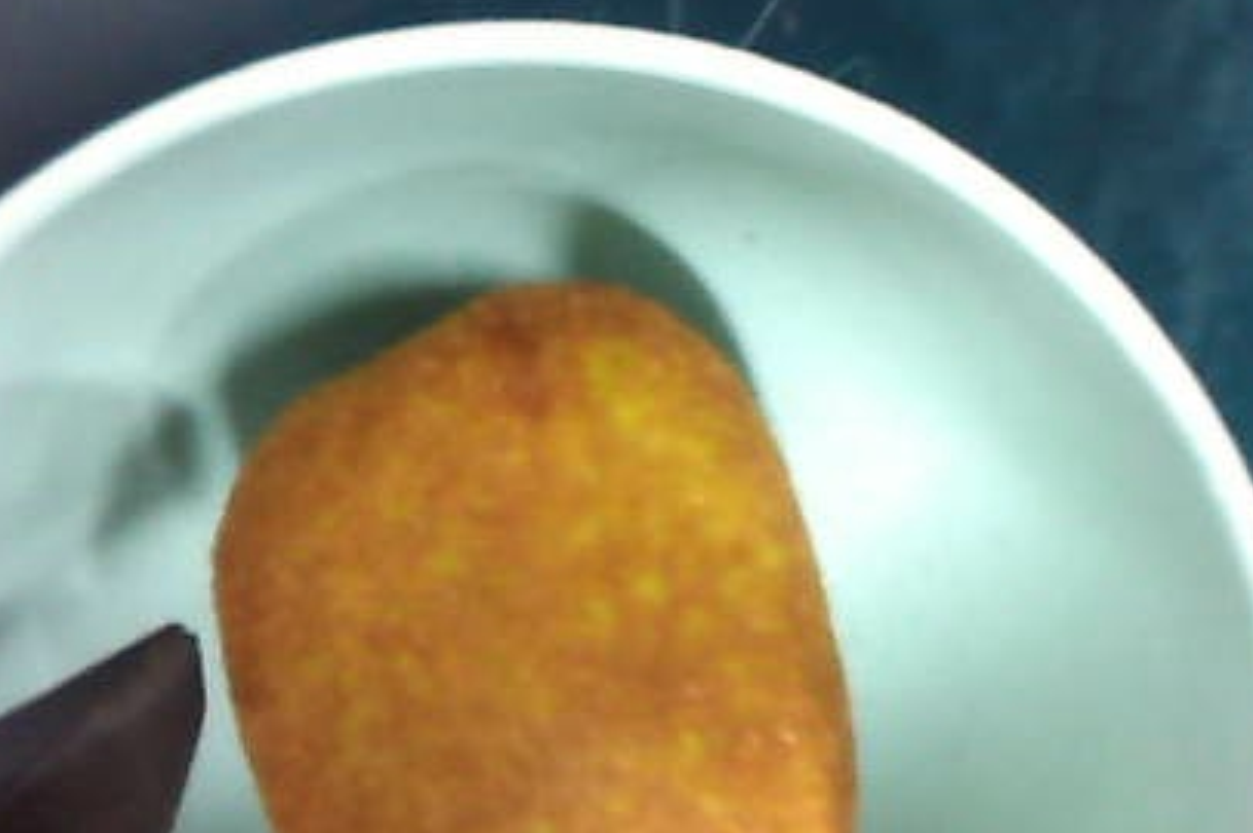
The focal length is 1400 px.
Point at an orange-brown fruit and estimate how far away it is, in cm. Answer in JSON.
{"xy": [538, 661], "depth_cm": 12.0}
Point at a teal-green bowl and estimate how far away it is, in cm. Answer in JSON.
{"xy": [1072, 476], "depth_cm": 13.2}
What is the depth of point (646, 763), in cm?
12.1
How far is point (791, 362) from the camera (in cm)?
15.3
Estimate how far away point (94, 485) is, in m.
0.14
